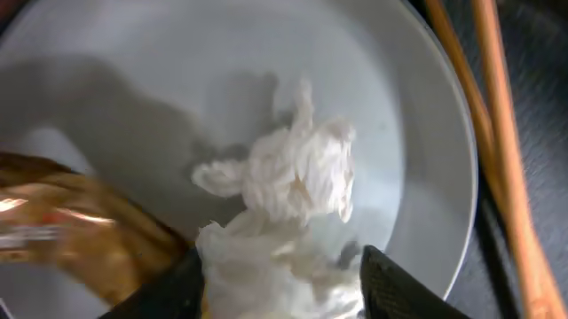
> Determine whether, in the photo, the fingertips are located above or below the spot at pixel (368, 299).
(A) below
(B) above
(B)
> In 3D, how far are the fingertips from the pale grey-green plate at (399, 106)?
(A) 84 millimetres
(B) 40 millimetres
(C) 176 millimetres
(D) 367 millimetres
(A)
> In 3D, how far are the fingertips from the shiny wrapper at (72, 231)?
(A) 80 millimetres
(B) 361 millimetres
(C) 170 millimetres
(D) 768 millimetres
(A)
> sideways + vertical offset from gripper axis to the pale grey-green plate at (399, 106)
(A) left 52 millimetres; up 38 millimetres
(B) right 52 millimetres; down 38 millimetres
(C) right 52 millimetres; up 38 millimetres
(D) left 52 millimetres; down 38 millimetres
(C)
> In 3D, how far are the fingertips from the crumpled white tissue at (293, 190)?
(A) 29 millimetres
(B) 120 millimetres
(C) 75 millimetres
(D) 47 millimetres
(A)
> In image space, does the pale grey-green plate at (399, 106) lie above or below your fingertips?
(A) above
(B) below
(A)
